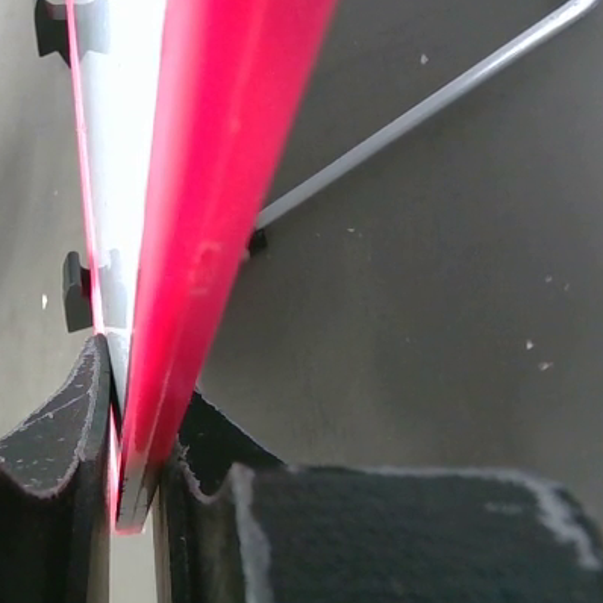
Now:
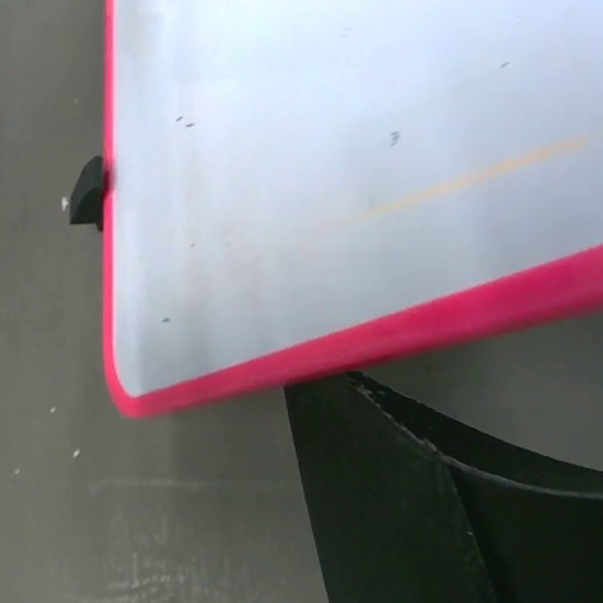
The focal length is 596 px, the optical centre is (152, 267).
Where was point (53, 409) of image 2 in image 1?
hidden
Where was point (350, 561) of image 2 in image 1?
on the gripper
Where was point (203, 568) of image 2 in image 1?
out of view
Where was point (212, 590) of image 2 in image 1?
out of view
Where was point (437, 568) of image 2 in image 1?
on the gripper
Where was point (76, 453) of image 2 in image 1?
hidden
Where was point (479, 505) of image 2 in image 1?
on the gripper
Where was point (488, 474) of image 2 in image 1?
on the gripper
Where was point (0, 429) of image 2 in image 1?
out of view
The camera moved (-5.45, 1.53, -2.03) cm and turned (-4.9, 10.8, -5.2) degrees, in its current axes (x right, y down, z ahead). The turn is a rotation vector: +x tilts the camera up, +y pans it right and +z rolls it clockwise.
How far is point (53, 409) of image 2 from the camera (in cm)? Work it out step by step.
Match in image 1: hidden, so can't triangulate
Depth: about 23.5 cm
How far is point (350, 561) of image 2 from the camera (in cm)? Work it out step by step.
Match in image 1: it moves with the camera, so can't triangulate
Depth: about 10.3 cm
